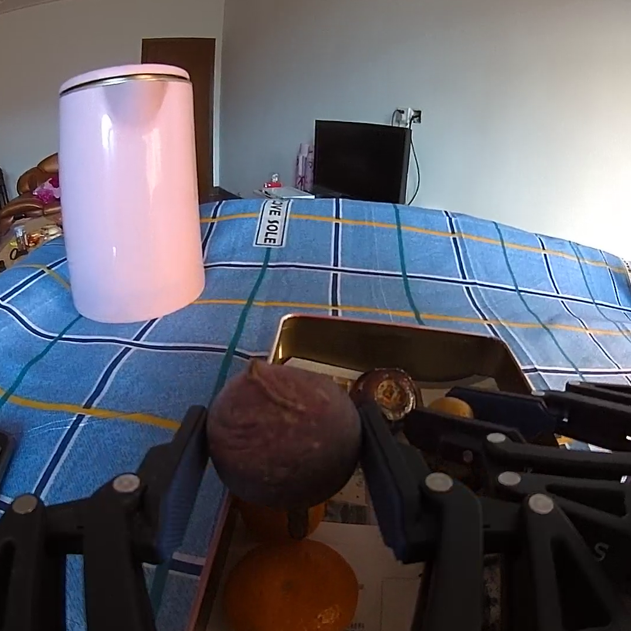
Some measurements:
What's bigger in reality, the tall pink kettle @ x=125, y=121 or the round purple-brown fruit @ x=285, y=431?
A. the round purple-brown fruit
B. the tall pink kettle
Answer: B
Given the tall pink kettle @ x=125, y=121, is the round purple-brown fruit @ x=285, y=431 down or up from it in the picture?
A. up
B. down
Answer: B
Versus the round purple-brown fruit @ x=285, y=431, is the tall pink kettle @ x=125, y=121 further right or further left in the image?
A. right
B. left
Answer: B
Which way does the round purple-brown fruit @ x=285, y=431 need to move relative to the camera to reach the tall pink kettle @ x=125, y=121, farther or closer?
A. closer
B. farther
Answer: B
